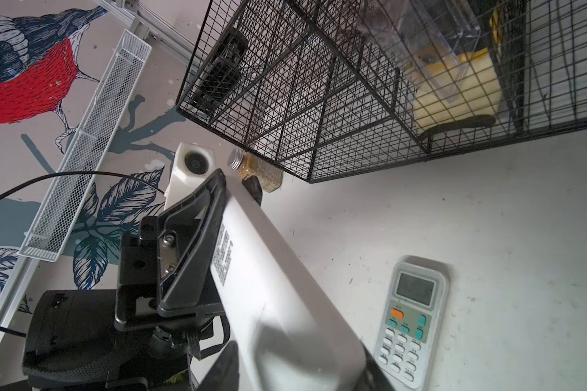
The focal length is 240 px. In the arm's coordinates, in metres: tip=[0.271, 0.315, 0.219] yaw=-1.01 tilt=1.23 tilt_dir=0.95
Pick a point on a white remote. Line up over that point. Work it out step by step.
White remote: at (412, 317)
Going straight down, the gripper lands at: (291, 351)
Gap right in the image ~ -0.029 m, ignoring height (the point only appears right of the landing spot because of the viewpoint)
Gap up in the image ~ 0.042 m
Image right, in the arm's axes = (cos(yaw), sin(yaw)) = (cos(-1.01), sin(-1.01)) = (0.532, -0.847)
Image up, in the arm's axes = (-sin(yaw), cos(yaw)) = (0.847, 0.532)
Move = gap right * image right + gap up * image up = -0.029 * (0.532, -0.847) + 0.042 * (0.847, 0.532) = (0.020, 0.047) m
Goal = tip + move = (0.271, 0.315) + (0.020, 0.047) = (0.291, 0.362) m
Length of the move = sqrt(0.020**2 + 0.047**2) = 0.051 m
Lined up before the move (within 0.02 m)? 0.051 >= 0.02, so no
